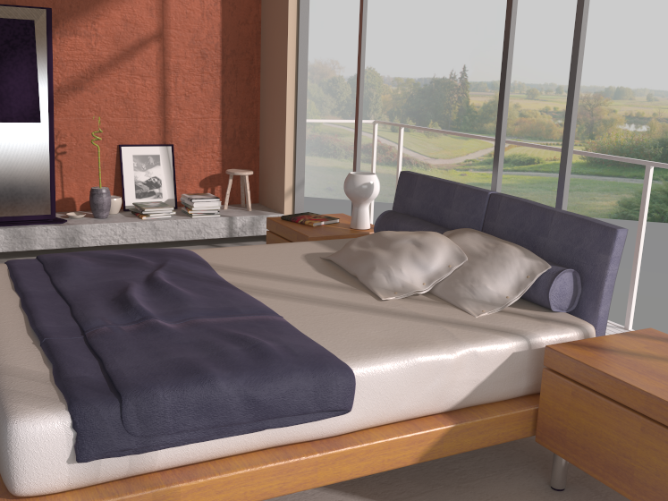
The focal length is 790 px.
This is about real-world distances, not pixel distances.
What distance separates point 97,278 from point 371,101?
20.6 metres

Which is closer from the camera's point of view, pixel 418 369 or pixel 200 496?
pixel 200 496

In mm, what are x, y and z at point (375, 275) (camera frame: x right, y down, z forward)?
(184, 114, 3530)

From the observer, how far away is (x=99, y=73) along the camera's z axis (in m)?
6.55

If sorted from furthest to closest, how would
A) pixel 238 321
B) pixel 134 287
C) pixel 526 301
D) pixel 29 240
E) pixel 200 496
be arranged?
1. pixel 29 240
2. pixel 526 301
3. pixel 134 287
4. pixel 238 321
5. pixel 200 496

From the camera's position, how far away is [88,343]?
2.69 m

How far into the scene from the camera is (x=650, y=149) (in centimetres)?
2206

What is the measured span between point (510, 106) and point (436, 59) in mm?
2501

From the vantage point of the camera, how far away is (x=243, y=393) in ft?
7.90

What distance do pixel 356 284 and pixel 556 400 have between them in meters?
1.10

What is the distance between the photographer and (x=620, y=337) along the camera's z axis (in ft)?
9.84

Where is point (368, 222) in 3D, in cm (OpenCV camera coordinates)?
(22, -17, 489)

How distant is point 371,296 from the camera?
3422mm

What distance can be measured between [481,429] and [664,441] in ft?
2.18

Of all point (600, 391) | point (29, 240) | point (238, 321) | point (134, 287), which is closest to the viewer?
point (600, 391)

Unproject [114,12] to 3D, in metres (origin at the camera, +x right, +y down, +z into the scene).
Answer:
(-1.76, -1.91, 6.50)

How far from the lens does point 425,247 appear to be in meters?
3.58

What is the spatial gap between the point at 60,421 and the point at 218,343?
1.99 feet

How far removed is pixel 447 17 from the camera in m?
22.5

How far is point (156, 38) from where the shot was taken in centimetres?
669

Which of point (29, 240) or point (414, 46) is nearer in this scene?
point (29, 240)

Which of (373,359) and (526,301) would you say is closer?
(373,359)

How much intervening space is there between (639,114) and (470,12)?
18.1 ft
